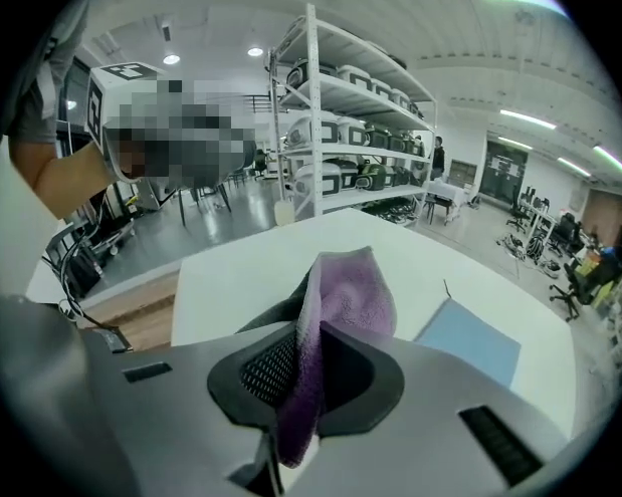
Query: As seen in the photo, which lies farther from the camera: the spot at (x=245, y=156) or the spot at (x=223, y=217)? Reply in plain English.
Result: Of the pair the spot at (x=245, y=156) and the spot at (x=223, y=217), the one farther out is the spot at (x=223, y=217).
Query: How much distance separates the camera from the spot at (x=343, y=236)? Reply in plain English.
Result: The camera sees the spot at (x=343, y=236) at a depth of 39.6cm.
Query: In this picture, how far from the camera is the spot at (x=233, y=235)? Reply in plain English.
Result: The distance between the lens and the spot at (x=233, y=235) is 156.7cm.
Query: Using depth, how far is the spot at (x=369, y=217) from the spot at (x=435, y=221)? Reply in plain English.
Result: Measured in 3D, the distance from the spot at (x=369, y=217) to the spot at (x=435, y=221) is 288.4cm.
